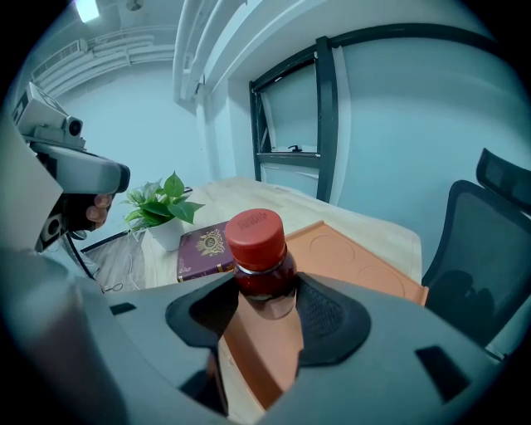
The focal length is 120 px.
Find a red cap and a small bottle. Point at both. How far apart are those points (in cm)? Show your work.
Red cap: at (255, 232), depth ≈ 7.3 cm
Small bottle: at (264, 265), depth ≈ 7.4 cm
Offset across the image ≈ 2.2 cm
Depth offset = 7.4 − 7.3 = 0.1 cm
Straight-line distance = √(offset across the image² + depth offset²) = √(2.2² + 0.1²) = 2.2 cm
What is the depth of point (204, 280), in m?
0.079
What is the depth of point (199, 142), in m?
1.761
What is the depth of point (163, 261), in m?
0.274
